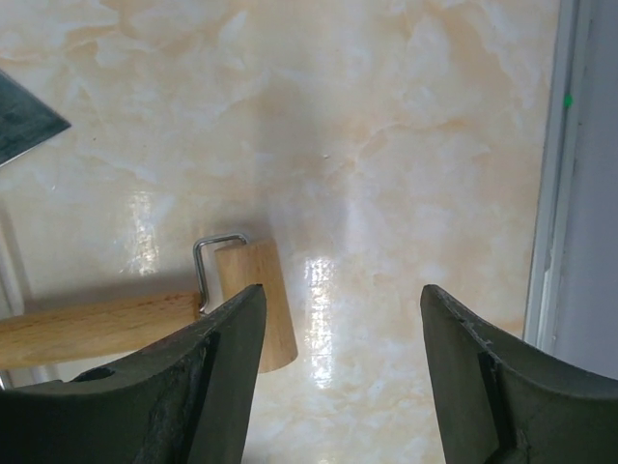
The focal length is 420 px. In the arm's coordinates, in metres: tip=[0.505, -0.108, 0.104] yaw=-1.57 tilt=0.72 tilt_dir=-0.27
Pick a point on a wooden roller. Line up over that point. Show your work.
Wooden roller: pixel (57, 335)
Going straight down, the gripper lands at: (311, 246)
Gap right in the image: about -0.118 m
Gap up in the image: about -0.031 m
Image right, in the arm's axes = (cos(yaw), sin(yaw)) = (cos(-1.57), sin(-1.57)) = (0.001, -1.000)
Image up, in the arm's axes = (-sin(yaw), cos(yaw)) = (1.000, 0.001)
Move = gap right * image right + gap up * image up = -0.118 * (0.001, -1.000) + (-0.031) * (1.000, 0.001) = (-0.031, 0.118) m
Target = tip + move = (0.505, -0.108) + (-0.031, 0.118) = (0.474, 0.010) m
Distance to move = sqrt((-0.031)^2 + 0.118^2) = 0.122 m
Already lined up (within 0.02 m)? 0.122 >= 0.02, so no
